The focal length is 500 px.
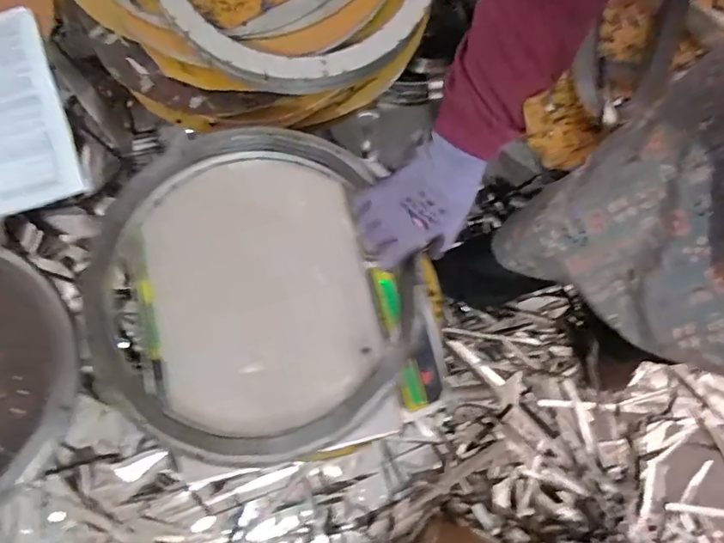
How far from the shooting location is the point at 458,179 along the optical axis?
47.9cm

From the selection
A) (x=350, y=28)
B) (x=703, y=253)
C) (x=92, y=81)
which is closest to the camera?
(x=703, y=253)

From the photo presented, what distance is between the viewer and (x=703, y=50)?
699 millimetres

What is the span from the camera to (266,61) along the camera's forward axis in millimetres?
584

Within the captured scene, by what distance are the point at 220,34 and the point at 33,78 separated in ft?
1.05

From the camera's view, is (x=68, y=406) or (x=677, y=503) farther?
(x=677, y=503)

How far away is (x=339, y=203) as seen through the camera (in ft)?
1.88

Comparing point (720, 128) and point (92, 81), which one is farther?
point (92, 81)

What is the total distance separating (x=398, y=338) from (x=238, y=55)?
378 millimetres

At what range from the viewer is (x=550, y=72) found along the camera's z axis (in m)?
0.41

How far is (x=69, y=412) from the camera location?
63.3cm

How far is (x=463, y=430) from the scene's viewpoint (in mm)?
1024

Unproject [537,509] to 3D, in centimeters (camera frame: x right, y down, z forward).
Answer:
(35.9, 48.7, 101.8)

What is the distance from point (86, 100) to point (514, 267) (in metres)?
1.03

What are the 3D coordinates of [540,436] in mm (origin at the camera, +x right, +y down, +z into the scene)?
(370, 340, 1028)

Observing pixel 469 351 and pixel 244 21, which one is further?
pixel 469 351

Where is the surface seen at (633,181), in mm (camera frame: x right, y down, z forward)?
(290, -96, 530)

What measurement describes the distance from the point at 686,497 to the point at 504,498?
1.215 ft

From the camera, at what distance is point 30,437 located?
0.61 meters

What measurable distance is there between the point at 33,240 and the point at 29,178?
1.419ft

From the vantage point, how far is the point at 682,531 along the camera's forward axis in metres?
0.99

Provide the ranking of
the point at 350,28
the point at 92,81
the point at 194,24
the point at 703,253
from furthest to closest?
the point at 92,81 > the point at 350,28 > the point at 194,24 > the point at 703,253

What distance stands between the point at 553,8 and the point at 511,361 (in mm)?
815
